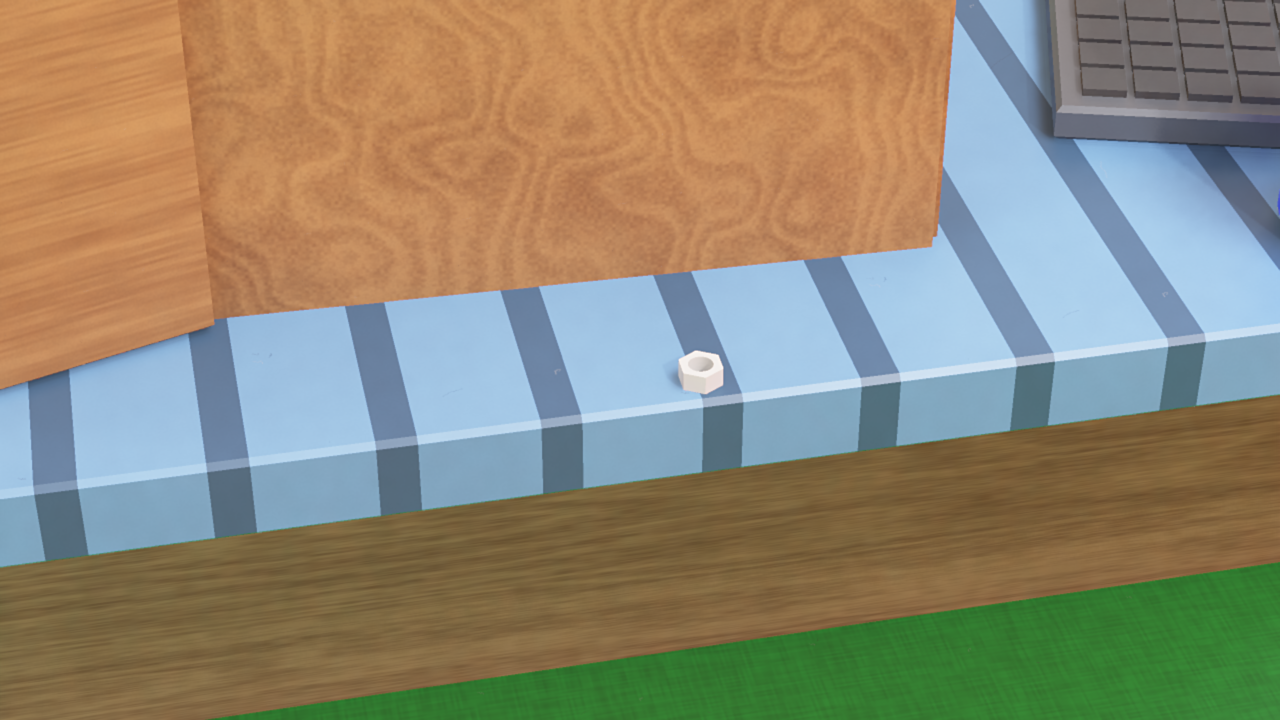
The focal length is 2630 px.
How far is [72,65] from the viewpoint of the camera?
786mm

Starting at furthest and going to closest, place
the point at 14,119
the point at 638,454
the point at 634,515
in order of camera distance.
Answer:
the point at 634,515
the point at 638,454
the point at 14,119

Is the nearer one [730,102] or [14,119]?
[14,119]

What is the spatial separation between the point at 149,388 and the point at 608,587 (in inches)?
45.89

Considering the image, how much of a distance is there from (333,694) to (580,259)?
1.162m

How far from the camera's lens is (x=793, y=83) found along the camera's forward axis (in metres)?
0.857

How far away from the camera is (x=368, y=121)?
2.744 ft

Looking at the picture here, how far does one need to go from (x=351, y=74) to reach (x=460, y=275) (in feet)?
0.281

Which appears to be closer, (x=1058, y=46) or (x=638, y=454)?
(x=638, y=454)

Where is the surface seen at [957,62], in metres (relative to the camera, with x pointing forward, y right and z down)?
(1.009, 0.122, -0.114)

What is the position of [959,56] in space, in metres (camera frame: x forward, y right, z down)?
(1.013, 0.123, -0.117)

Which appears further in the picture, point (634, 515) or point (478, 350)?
point (634, 515)

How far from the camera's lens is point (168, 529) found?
81.6cm

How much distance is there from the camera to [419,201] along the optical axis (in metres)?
0.857

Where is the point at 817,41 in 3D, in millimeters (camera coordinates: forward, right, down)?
(849, 57, -103)

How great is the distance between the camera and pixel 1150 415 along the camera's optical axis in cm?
200.2

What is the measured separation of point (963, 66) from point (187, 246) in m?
0.324

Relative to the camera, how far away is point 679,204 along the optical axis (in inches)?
34.49

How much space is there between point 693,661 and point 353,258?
1199 mm

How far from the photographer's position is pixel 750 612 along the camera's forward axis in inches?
79.95

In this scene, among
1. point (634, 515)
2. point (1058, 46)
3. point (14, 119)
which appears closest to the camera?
point (14, 119)

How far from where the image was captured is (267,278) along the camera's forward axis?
86.4 cm

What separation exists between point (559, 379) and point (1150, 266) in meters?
0.210
